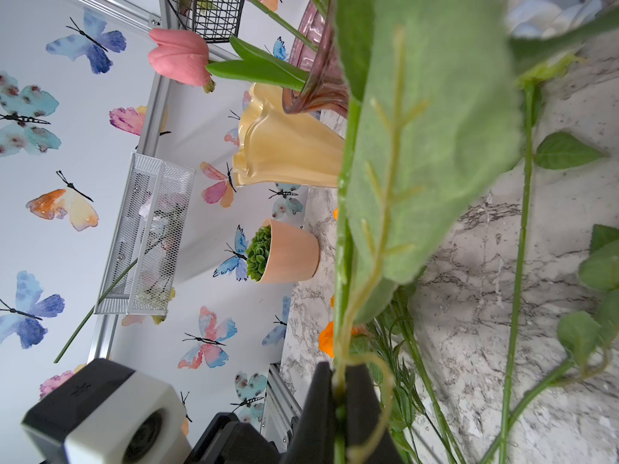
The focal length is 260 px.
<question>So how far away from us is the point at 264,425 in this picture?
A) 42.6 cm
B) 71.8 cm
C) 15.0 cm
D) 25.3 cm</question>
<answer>B)</answer>
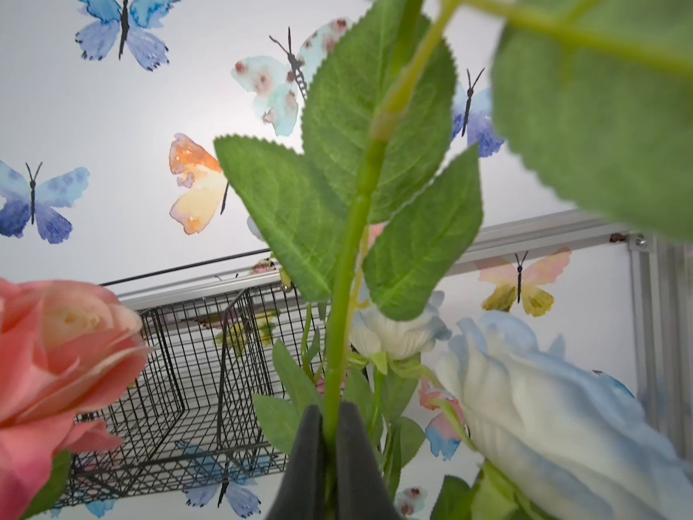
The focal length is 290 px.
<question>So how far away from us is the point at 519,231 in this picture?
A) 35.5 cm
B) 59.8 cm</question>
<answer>A)</answer>
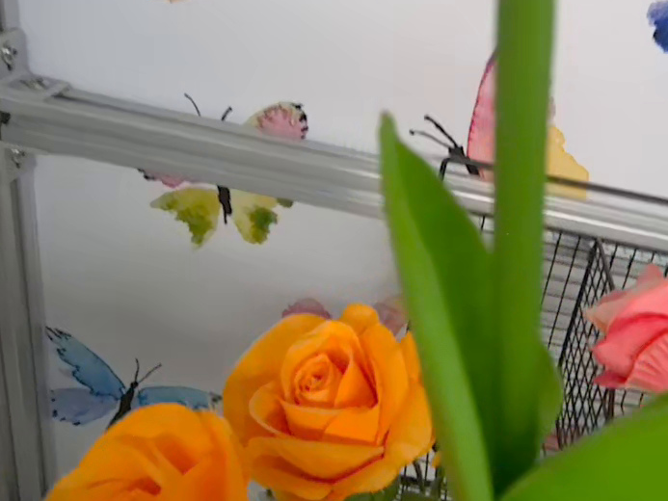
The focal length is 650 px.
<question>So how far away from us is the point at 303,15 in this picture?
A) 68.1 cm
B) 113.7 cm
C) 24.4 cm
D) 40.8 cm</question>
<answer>D)</answer>
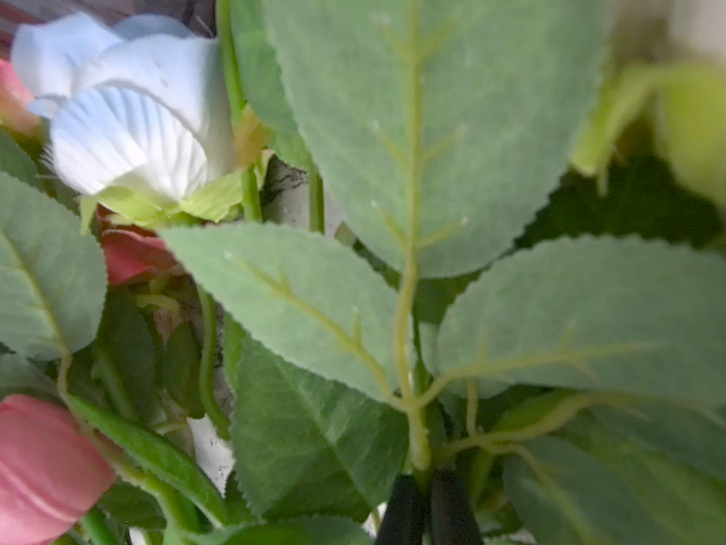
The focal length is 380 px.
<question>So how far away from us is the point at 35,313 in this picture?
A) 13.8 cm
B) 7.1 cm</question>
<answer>A)</answer>
